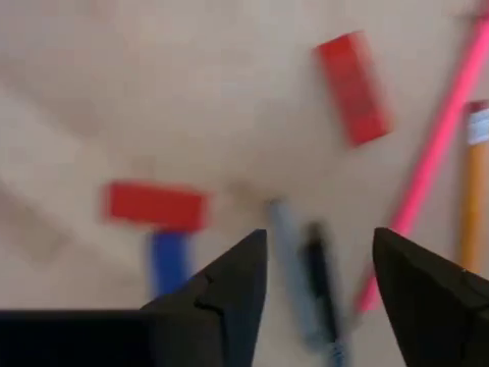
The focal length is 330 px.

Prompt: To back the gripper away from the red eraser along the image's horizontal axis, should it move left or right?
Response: left

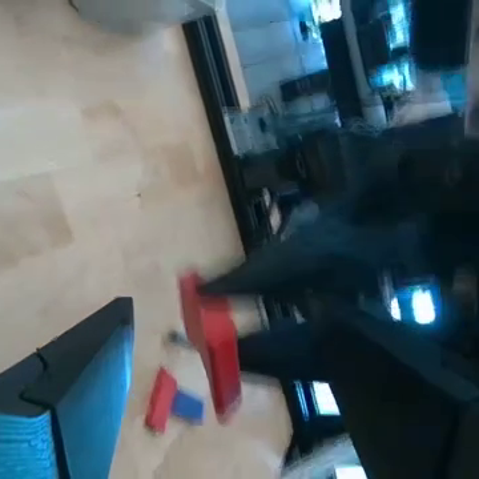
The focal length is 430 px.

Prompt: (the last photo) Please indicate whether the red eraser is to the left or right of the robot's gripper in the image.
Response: left

